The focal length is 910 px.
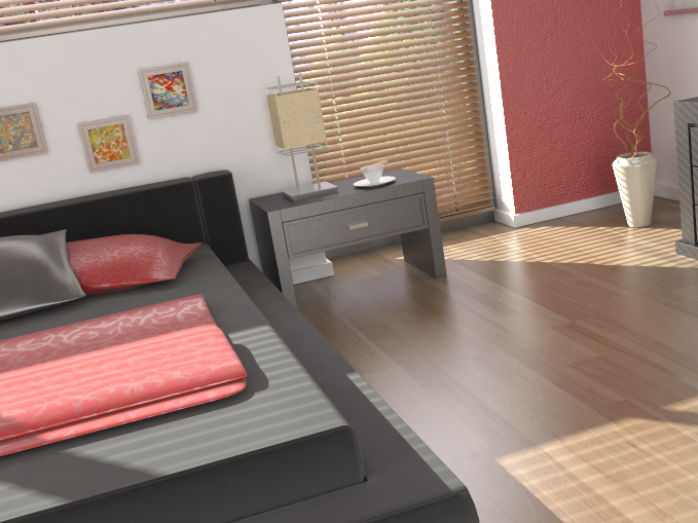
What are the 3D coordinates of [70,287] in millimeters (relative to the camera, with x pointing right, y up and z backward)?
(-922, -86, -3068)

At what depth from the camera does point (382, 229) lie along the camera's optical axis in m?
3.71

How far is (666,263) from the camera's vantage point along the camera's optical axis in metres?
3.50

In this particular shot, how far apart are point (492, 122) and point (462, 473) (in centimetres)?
265

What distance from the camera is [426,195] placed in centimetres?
373

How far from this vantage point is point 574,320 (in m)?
3.05

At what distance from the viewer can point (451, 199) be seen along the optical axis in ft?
14.9

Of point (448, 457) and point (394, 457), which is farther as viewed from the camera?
point (448, 457)

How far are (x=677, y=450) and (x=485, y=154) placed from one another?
8.71 feet

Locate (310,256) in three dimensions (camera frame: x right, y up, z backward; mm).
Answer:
(-170, 23, -4105)

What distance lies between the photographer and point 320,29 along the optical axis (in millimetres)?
4262

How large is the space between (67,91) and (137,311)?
4.55 feet

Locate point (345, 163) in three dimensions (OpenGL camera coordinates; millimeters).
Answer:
(-14, 464, -4346)

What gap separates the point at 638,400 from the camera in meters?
2.38

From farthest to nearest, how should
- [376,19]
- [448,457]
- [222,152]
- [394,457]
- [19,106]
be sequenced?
[376,19] → [222,152] → [19,106] → [448,457] → [394,457]

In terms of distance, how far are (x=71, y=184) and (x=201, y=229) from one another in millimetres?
556

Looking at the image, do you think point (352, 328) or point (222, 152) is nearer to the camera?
point (352, 328)

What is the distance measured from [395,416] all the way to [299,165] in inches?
82.7

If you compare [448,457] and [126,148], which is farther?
[126,148]

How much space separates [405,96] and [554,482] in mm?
2682

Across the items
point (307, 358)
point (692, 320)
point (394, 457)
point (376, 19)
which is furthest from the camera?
point (376, 19)

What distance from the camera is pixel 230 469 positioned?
68.2 inches

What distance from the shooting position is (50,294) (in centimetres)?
302
